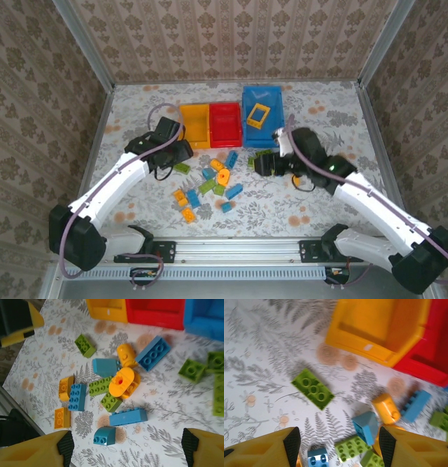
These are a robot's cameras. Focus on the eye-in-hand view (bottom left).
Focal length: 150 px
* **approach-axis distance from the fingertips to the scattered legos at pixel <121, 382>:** 19.5 cm
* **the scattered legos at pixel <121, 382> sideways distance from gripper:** 0.8 cm left
